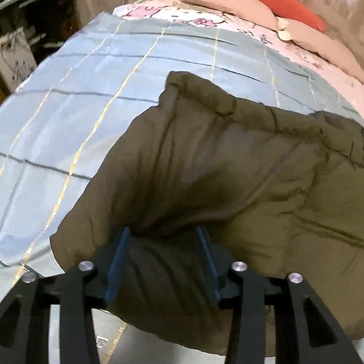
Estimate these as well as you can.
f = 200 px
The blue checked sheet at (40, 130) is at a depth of 26 centimeters.
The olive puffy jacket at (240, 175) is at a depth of 13 centimeters.
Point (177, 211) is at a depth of 14 centimeters.
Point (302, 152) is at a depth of 14 centimeters.
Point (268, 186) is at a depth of 13 centimeters.
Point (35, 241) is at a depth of 19 centimeters.
